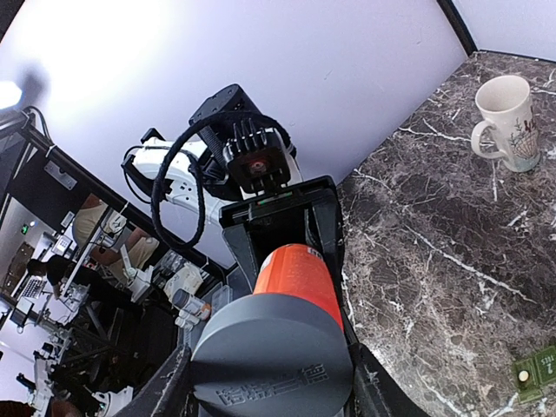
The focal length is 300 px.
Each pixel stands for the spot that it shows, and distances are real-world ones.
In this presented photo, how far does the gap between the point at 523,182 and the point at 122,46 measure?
838 millimetres

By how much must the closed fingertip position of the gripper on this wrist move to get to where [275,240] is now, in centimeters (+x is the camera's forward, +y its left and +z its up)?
(15.6, -0.5, 2.6)

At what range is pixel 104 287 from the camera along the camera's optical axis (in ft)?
10.164

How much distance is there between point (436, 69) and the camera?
686 millimetres

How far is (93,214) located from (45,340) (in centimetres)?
289.2

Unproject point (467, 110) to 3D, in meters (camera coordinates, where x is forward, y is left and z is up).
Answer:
(0.536, -0.440, 0.218)

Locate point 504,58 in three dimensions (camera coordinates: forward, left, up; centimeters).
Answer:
(51.4, -58.3, 37.4)

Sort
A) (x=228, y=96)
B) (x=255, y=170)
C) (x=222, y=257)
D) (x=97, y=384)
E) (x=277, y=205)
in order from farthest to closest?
(x=97, y=384) → (x=222, y=257) → (x=228, y=96) → (x=277, y=205) → (x=255, y=170)

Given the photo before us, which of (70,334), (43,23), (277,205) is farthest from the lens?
(70,334)

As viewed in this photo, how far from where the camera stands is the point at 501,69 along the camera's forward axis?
0.507m

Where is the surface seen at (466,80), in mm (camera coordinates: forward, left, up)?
(588, -493, 323)

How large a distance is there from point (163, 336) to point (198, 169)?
2.784 m

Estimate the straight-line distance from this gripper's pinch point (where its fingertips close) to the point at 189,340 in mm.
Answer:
808

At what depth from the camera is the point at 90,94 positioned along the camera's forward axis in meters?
0.589

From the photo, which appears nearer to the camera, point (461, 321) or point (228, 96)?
point (228, 96)

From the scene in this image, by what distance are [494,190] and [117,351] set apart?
3702 millimetres

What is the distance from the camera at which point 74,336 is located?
2705mm

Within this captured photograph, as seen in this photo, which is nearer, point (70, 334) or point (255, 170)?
point (255, 170)

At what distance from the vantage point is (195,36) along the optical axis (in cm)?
57.8

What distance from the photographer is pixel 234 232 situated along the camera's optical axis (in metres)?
0.228

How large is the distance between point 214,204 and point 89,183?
38.6 cm

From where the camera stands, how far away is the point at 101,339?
113.40 inches

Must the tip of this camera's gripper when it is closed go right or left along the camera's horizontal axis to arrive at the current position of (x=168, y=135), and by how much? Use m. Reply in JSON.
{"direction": "left", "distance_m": 0.242}

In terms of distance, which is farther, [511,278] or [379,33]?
[379,33]

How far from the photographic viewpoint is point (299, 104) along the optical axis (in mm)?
688

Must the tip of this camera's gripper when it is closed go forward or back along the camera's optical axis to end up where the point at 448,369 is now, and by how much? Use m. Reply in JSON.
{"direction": "forward", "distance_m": 0.208}

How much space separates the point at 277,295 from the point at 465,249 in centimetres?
42.3
